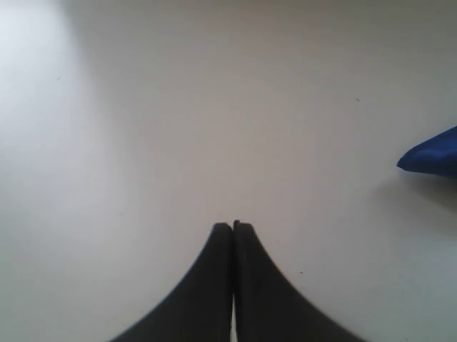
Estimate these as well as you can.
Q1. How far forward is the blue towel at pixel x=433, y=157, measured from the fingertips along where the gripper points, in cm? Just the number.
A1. 14.9

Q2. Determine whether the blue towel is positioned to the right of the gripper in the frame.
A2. yep

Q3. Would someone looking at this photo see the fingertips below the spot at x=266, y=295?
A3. nope

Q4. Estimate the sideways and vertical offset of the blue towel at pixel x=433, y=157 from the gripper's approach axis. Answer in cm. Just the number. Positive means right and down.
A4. 15.4, 2.3

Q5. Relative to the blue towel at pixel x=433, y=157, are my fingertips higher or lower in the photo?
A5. lower

